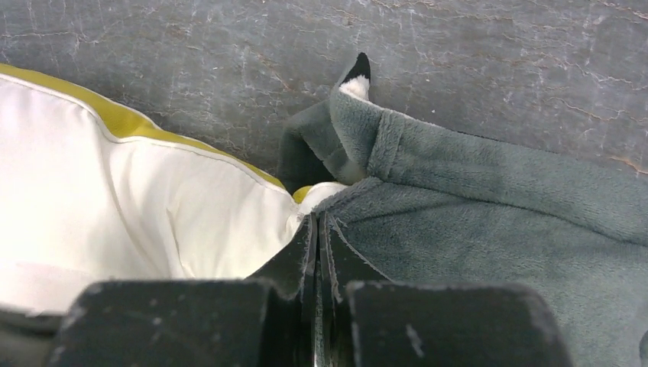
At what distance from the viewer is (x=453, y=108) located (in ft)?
0.915

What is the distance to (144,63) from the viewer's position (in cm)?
25.7

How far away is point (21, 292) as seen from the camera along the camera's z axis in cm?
17.6

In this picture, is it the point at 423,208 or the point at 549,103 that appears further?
the point at 549,103

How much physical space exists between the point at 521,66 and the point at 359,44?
0.142 metres

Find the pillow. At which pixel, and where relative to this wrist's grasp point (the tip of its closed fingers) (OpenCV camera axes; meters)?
[138, 199], offset (-0.104, -0.008, 0.040)

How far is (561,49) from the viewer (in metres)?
0.283

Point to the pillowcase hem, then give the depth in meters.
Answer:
(489, 199), 0.236 meters

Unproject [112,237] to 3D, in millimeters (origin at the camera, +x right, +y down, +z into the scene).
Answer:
(-119, 30, 187)

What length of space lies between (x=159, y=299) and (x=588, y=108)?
36.7 cm

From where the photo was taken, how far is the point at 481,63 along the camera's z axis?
0.278 meters

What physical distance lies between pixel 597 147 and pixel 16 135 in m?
0.430

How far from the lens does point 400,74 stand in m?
0.273

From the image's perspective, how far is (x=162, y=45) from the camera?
0.842 feet

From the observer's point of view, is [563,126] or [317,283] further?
[563,126]

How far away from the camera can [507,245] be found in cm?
24.0

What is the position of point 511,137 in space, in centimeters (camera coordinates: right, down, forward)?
(16.4, -4.1, 28.5)

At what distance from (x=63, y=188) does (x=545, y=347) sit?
0.229m

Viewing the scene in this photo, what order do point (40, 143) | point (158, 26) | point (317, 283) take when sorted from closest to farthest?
point (317, 283) < point (40, 143) < point (158, 26)
